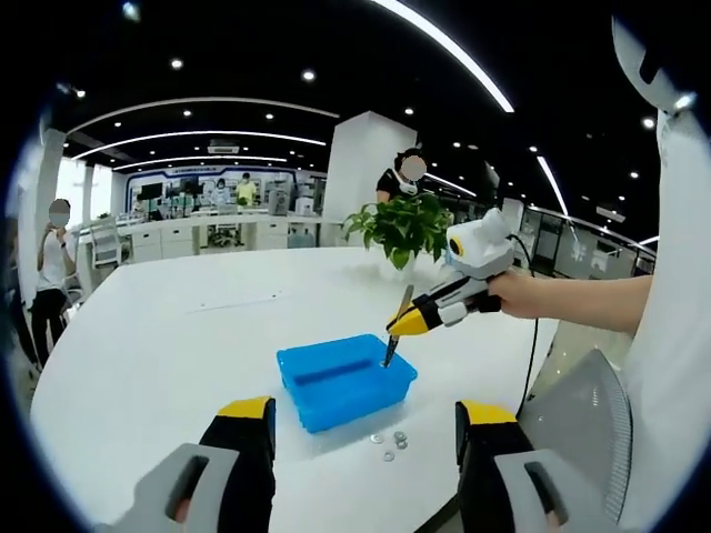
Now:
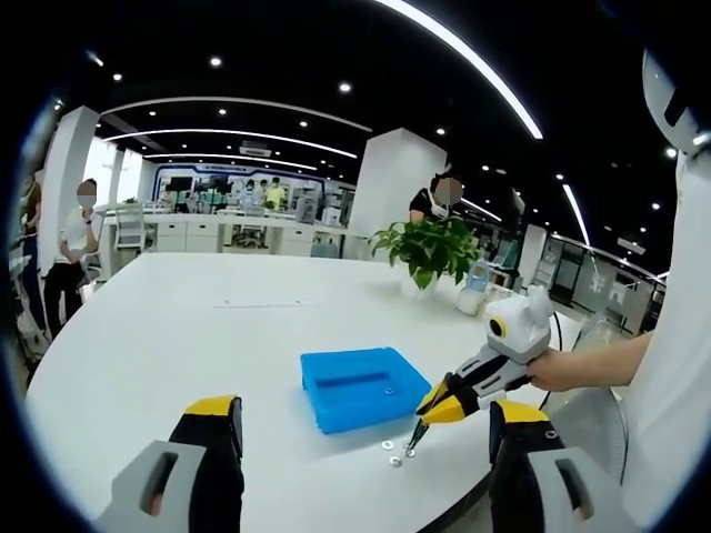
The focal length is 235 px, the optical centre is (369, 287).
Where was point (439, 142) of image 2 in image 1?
[408, 122]
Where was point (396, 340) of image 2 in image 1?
[376, 325]
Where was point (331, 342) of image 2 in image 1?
[310, 334]
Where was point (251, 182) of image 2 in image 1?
[222, 181]
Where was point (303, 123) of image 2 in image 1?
[269, 116]
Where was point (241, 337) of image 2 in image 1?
[219, 340]
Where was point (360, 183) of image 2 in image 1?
[331, 170]
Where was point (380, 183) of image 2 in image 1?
[351, 168]
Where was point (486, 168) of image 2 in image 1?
[457, 144]
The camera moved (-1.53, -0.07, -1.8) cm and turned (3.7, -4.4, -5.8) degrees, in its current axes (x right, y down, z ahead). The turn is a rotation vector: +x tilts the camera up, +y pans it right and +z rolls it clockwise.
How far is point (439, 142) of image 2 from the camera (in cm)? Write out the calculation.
In image 1: (408, 122)
Lens distortion: too large to triangulate
Depth ≈ 305.7 cm
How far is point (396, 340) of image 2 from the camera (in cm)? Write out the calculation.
In image 1: (376, 325)
Lens distortion: small
Corrected for the turn = (376, 325) rotated by (-3.7, 4.4, 5.8) degrees = (390, 342)
Parallax in x = 390 − 396 = -6 px, too small to triangulate
Depth ≈ 54.4 cm
